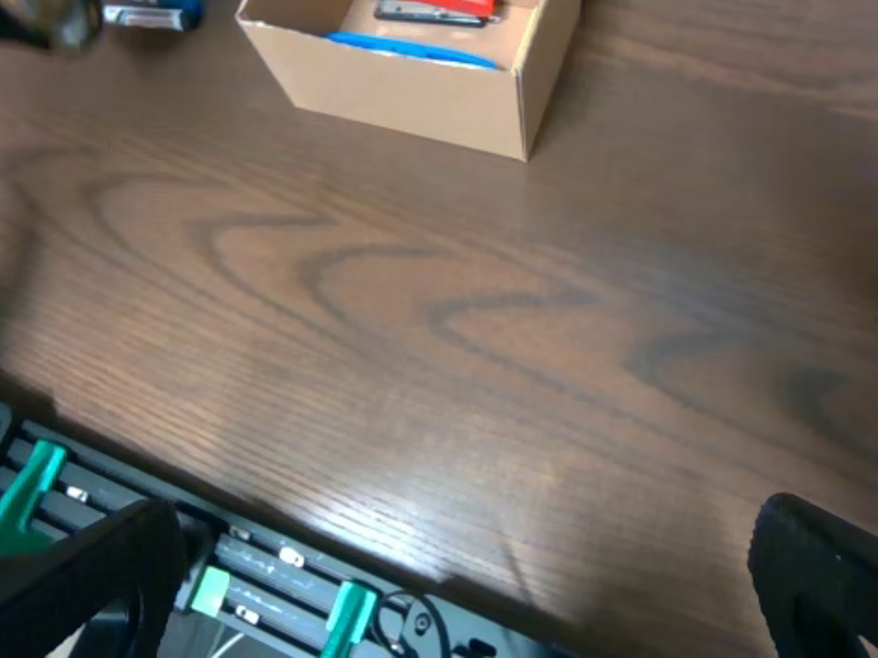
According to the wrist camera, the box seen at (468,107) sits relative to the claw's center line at 3.4cm up.
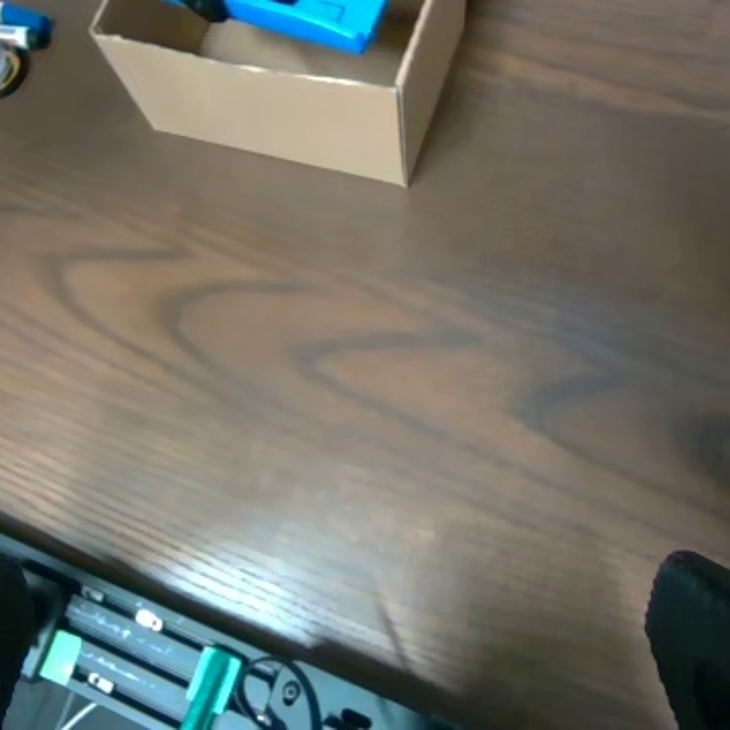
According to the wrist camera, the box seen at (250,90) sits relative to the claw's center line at 5.7cm up.
